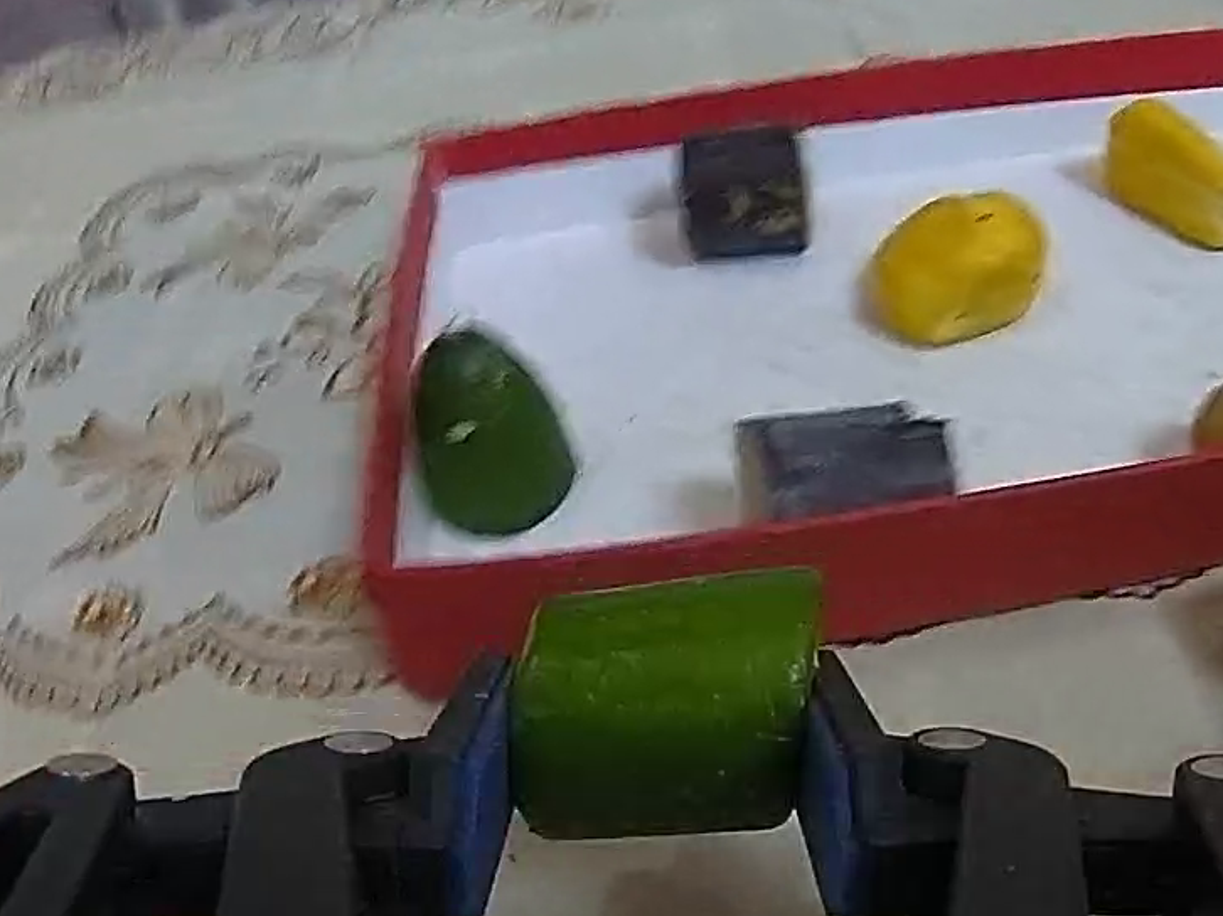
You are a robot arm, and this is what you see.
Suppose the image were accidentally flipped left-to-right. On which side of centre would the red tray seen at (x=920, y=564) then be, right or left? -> left
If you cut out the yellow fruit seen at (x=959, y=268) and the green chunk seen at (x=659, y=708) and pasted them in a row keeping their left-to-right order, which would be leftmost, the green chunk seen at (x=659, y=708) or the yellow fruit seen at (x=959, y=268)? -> the green chunk
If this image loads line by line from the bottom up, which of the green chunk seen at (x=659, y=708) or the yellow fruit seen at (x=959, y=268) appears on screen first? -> the green chunk
